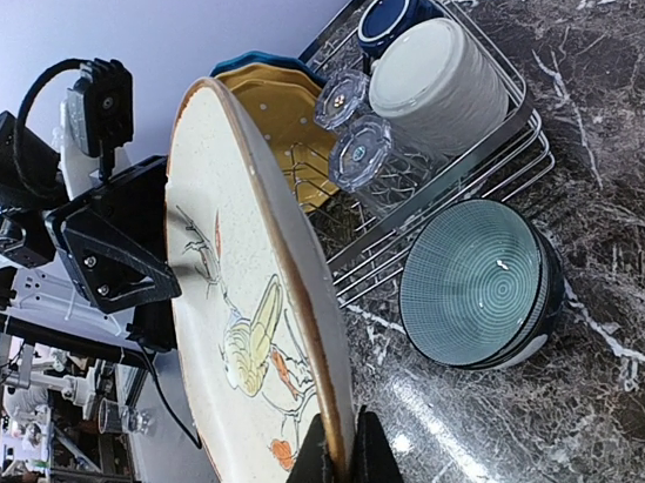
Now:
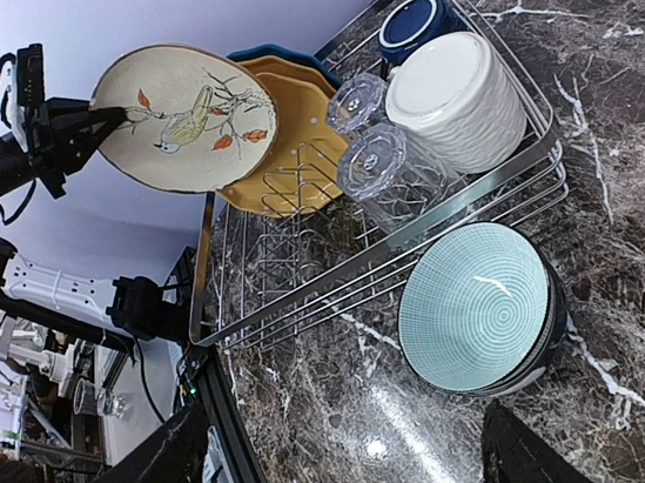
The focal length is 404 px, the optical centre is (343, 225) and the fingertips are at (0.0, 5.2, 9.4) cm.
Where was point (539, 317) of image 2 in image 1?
[535, 286]
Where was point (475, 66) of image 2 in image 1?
[449, 50]
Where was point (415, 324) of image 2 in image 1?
[416, 306]
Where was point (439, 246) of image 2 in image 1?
[433, 227]
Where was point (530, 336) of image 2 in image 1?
[528, 306]
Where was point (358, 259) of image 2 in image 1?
[355, 246]
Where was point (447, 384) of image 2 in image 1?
[451, 360]
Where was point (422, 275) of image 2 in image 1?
[419, 257]
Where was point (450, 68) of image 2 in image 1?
[426, 55]
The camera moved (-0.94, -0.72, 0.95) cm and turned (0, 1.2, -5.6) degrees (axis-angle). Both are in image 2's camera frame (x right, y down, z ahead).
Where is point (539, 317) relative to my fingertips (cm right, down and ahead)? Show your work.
Match in image 1: (535, 286)
Lens distortion: too large to triangulate
Depth by eye ≈ 20.2 cm
Right of the camera ≈ 10.9 cm
Down from the camera ≈ 5.1 cm
From the fingertips = (right, down, depth) - fingertips = (10.9, 5.1, 20.2) - (0.0, 5.2, 9.4) = (10.9, -0.1, 10.8) cm
Is that point where the fingertips would close? no
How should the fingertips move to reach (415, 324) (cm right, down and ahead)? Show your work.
Match in image 1: (416, 306)
Lens distortion: small
Corrected for the turn = (416, 306) rotated by (0, -1.2, 5.6) degrees = (399, 312)
Parallax in x = 399 - 415 = -16 px
Pixels from centre = 399 - 343 = 56 px
Depth = (focal length * move right - pixels from centre * move ahead) / parallax = (404 * (-0.94) - 56 * 0.95) / (-16) = (-379.76 - 53.2) / (-16) = -432.96 / (-16) = 27.1 cm
Right of the camera ≈ 5.0 cm
Down from the camera ≈ 6.9 cm
From the fingertips = (right, down, depth) - fingertips = (5.0, 6.9, 27.1) - (0.0, 5.2, 9.4) = (5.0, 1.7, 17.7) cm
Is that point where the fingertips would close? no
